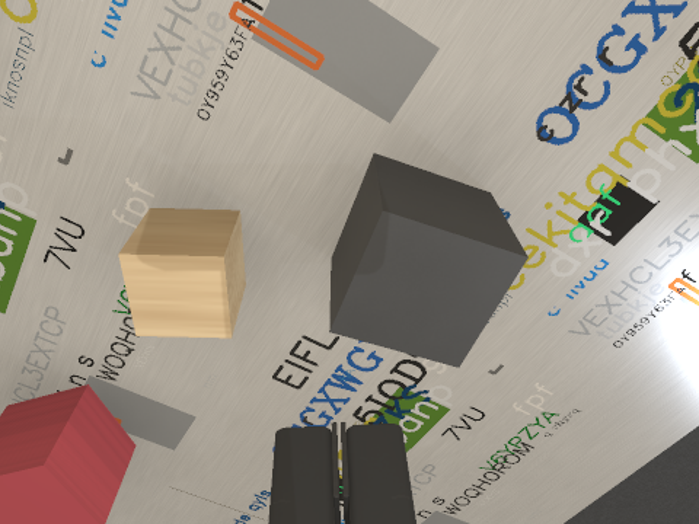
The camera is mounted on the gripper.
[request] How much distance separates the camera from the surface at (622, 21)?
[reply] About 0.156 metres.
[request] Guess how far the cube at (185, 272) is from the lens.
[reply] About 0.162 metres.
[request] Please report the distance between the lens and the block at (421, 262).
[reply] About 0.148 metres.
